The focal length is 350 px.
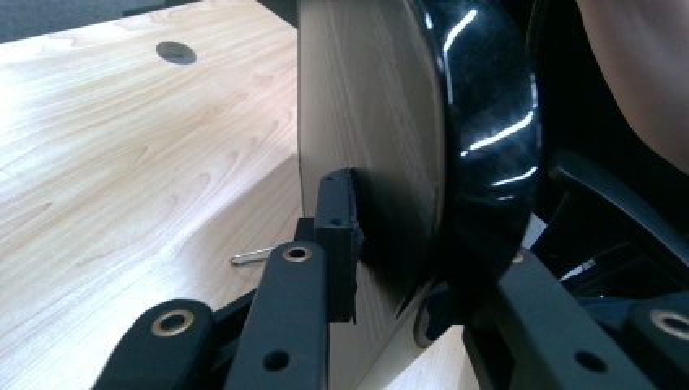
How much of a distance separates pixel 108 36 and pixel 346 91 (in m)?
0.450

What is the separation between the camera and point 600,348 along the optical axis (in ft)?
0.172

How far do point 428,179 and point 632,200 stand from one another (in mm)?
526

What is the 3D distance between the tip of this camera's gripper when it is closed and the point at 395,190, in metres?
0.036

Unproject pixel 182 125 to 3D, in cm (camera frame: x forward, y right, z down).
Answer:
(39.4, -18.1, -7.8)

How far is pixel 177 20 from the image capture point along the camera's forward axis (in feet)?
1.674

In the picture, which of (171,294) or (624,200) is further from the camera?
(624,200)

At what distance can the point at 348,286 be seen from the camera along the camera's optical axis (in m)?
0.088

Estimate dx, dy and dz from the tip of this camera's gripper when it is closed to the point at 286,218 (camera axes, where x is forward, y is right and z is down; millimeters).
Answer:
(264, -71, 23)

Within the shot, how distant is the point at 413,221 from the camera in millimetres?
67

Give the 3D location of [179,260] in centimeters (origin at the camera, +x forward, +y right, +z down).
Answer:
(30.2, -14.1, 5.6)

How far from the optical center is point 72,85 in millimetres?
366

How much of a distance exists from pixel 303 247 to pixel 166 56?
476mm

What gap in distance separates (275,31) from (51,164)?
0.414 metres

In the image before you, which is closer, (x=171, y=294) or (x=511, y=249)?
(x=511, y=249)

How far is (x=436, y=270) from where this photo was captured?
0.206 ft

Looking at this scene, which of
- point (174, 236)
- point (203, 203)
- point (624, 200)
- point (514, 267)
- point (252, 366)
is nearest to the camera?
point (252, 366)

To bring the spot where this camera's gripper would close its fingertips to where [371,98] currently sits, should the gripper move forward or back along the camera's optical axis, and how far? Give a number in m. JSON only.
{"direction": "back", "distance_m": 0.022}

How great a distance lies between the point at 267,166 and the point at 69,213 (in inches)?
7.46

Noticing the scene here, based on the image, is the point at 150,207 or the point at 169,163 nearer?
the point at 150,207

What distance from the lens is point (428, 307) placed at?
71 mm

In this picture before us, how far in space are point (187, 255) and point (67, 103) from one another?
0.207 meters

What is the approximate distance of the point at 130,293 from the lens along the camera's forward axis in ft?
0.892

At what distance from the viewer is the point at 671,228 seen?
1.471ft

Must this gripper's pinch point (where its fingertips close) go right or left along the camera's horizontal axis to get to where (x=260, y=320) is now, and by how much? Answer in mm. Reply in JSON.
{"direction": "left", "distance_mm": 24}

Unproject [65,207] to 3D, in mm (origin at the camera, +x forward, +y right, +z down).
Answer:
(290, -231, 10)

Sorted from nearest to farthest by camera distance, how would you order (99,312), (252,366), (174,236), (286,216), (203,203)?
1. (252,366)
2. (99,312)
3. (174,236)
4. (203,203)
5. (286,216)
